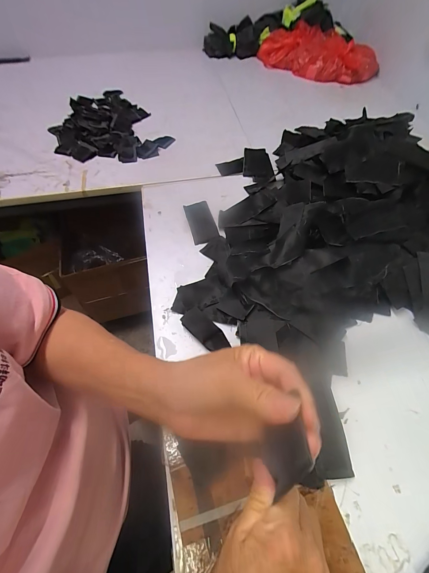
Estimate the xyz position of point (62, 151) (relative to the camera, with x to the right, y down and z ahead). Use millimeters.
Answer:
(-406, -360, 733)

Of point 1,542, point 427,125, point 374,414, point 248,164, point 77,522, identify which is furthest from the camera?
point 427,125

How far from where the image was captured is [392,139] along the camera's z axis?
1.983 feet

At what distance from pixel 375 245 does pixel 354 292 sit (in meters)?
0.092

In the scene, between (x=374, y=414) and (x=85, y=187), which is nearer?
(x=374, y=414)

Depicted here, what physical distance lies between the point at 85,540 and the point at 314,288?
0.422m

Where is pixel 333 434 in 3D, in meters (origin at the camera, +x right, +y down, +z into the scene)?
(0.157, 0.196, 0.363)

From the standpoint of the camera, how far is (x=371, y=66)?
3.121 ft

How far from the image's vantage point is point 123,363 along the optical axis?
0.235 metres

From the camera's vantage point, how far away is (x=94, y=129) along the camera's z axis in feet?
2.492

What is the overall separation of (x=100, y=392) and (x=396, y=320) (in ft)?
1.489

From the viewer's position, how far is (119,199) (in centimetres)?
70.4

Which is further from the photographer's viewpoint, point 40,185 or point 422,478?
point 40,185

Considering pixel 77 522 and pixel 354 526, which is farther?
pixel 354 526

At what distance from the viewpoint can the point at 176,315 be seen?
0.461m

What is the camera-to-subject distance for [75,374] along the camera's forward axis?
10.29 inches

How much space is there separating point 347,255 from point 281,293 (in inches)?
5.04

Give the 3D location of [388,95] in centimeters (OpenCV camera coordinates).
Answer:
(58.6, -64.0, 92.2)

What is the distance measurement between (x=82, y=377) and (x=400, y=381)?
42.9cm

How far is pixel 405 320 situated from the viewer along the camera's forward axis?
45.1 cm

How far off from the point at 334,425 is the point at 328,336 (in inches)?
4.88

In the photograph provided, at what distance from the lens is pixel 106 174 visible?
0.686 metres

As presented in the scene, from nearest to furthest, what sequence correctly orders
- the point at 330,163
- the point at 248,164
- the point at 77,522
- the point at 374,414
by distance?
the point at 77,522 → the point at 374,414 → the point at 330,163 → the point at 248,164
